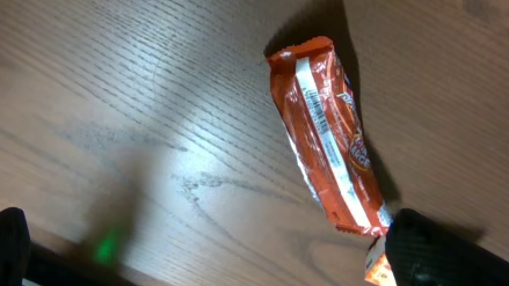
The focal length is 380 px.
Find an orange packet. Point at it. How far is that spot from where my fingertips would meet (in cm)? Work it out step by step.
Where the fingertips would meet: at (202, 229), depth ≈ 9.5 cm
Orange packet: at (310, 85), depth ≈ 23.4 cm
Forward = object depth - fingertip depth = 23.4 - 9.5 = 13.9 cm
Right of the fingertips ≈ 6.6 cm
Down from the fingertips ≈ -4.1 cm
Straight-line distance = √(forward² + right² + down²) = √(13.9² + 6.6² + (-4.1)²) = 15.9 cm
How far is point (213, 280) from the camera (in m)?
0.373
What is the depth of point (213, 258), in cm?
35.9
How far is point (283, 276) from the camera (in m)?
0.357
